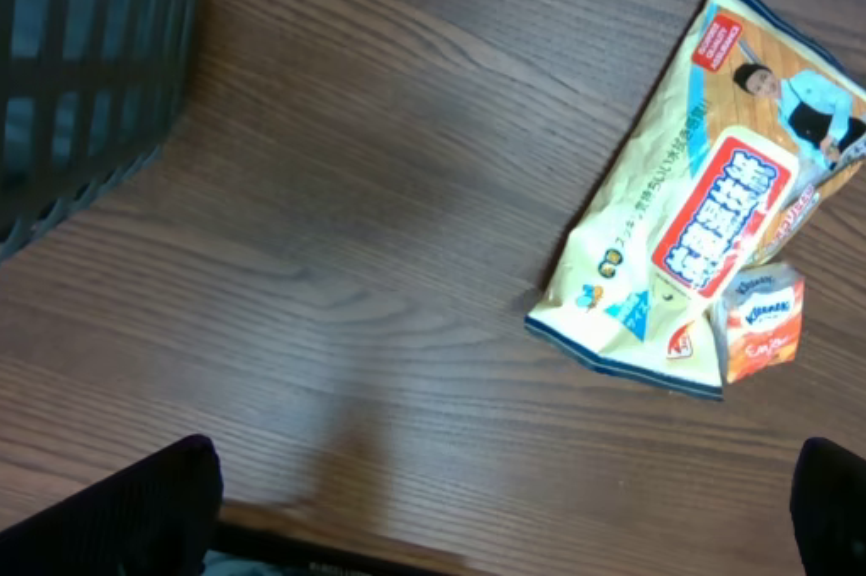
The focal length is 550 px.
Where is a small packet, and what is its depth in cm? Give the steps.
Position in the image: (758, 307)
Opposite edges: (751, 270), (772, 364)
Span in pixels = √((772 − 751)² + (364 − 270)²) = 96 px
Actual span ≈ 6.2 cm
Distance from the camera = focal length × actual span / span in pixels = 550 × 6.2 / 96 = 35.5 cm
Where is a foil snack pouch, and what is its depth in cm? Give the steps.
Position in the image: (758, 132)
Opposite edges: (605, 371), (814, 42)
Span in pixels = √((814 − 605)² + (371 − 42)²) = 390 px
Actual span ≈ 23.4 cm
Distance from the camera = focal length × actual span / span in pixels = 550 × 23.4 / 390 = 33.0 cm
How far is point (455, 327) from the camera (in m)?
0.360
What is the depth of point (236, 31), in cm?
29.1
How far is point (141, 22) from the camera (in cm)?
22.0
